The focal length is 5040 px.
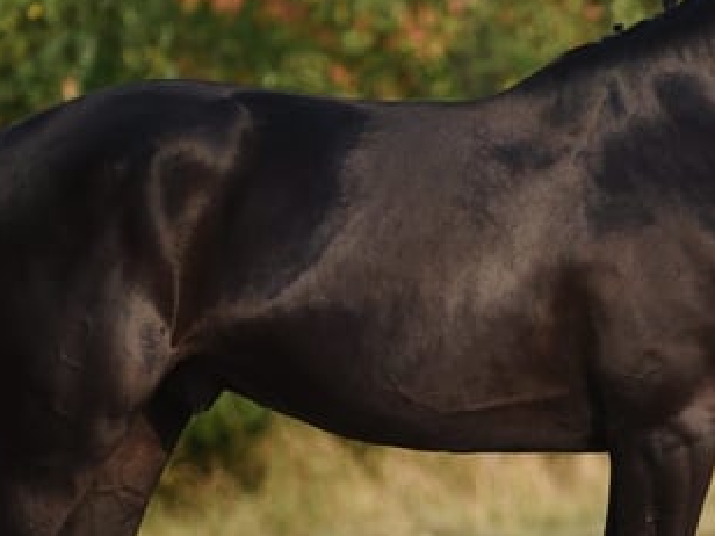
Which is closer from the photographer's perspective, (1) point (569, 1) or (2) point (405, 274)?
(2) point (405, 274)

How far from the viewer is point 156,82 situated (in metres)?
12.6

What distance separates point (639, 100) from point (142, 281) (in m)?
1.34

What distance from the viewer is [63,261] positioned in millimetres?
12058

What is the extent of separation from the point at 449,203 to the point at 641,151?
526 mm

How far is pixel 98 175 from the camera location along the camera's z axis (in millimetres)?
12084

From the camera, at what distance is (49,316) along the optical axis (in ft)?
39.5

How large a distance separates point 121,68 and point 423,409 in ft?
67.8

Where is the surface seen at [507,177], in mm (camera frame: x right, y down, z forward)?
(360, -218, 12113)

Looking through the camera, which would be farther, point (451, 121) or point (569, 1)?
point (569, 1)

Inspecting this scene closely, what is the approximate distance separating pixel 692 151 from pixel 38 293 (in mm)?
1625

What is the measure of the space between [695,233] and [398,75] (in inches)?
869

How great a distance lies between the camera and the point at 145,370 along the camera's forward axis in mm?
11961

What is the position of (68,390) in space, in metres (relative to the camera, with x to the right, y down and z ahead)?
(-0.69, 0.29, 11.96)

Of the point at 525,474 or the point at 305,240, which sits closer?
the point at 305,240

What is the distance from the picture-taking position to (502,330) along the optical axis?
11972 mm

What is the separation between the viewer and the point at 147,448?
1288 centimetres

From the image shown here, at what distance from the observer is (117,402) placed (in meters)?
12.0

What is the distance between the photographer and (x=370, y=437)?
12263mm

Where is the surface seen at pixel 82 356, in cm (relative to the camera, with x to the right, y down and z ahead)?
(-65, 21, 1195)

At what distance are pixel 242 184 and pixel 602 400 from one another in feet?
3.31
